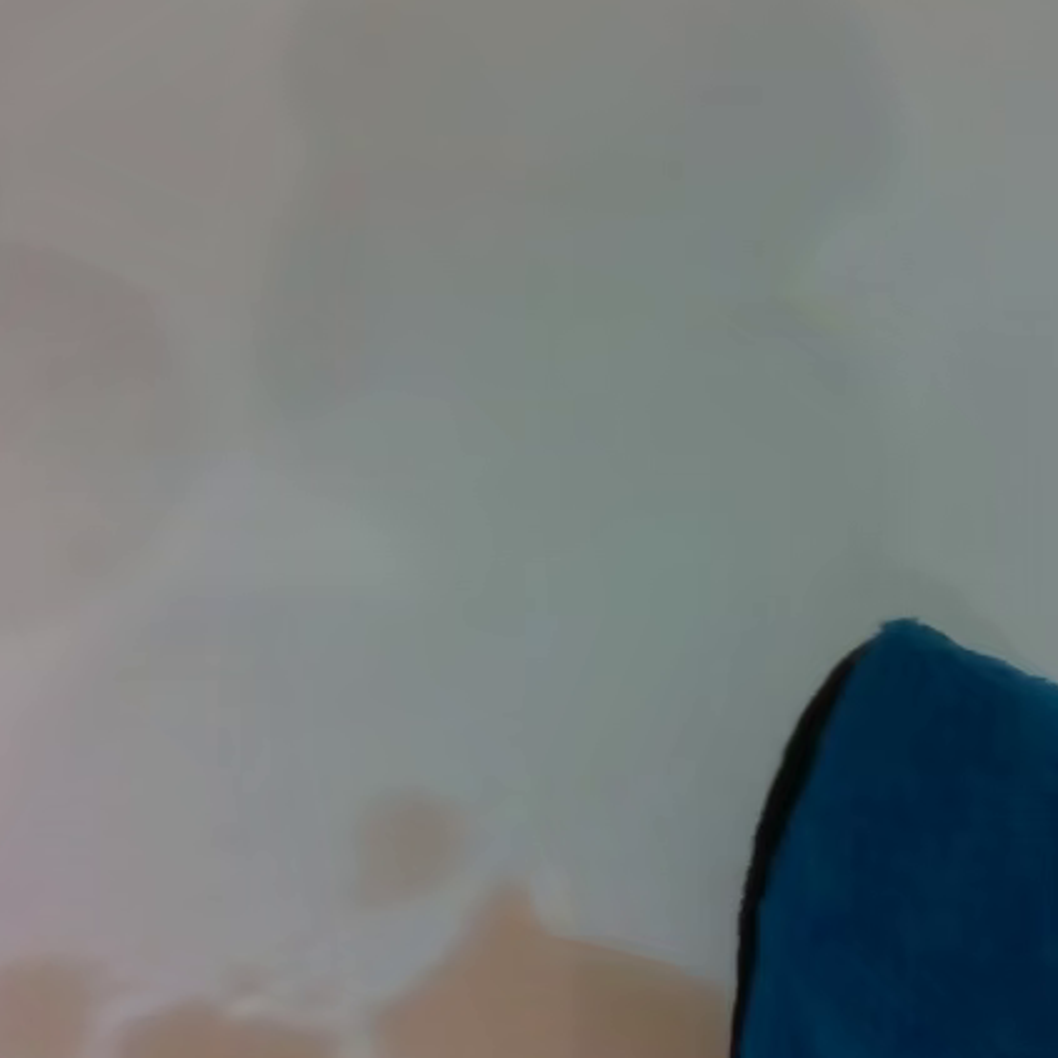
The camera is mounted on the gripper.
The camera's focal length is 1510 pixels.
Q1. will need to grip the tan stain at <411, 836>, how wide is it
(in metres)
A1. 0.015m

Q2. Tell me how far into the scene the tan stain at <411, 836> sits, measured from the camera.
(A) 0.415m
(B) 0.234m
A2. (B) 0.234m

